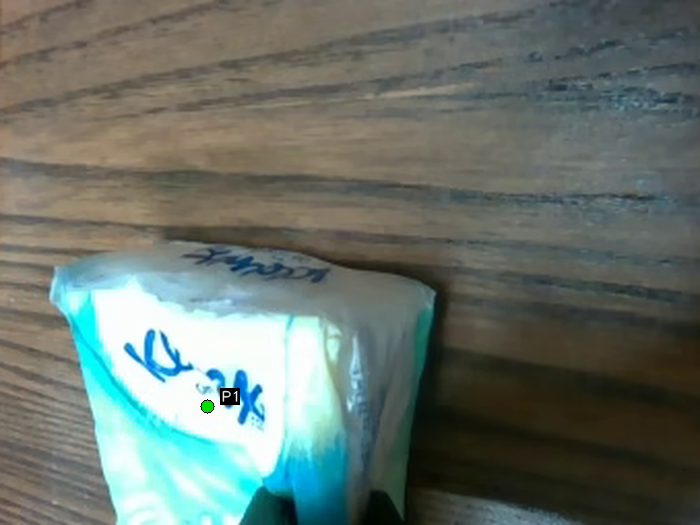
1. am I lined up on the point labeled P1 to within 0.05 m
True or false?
true
